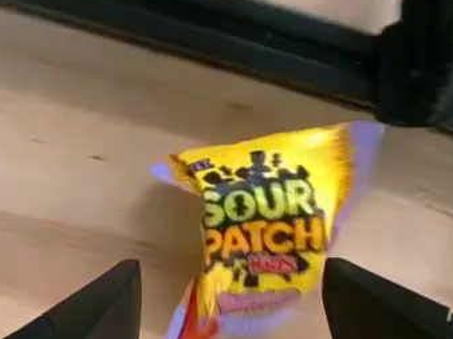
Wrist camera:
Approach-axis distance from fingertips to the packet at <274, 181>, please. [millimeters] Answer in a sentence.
Measured along the approach axis, the fingertips are short of the packet at <274, 181> by 25 millimeters.
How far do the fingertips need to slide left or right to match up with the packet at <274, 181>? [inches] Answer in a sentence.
Measured sideways from the fingers, the position of the packet at <274, 181> is 0.5 inches right.
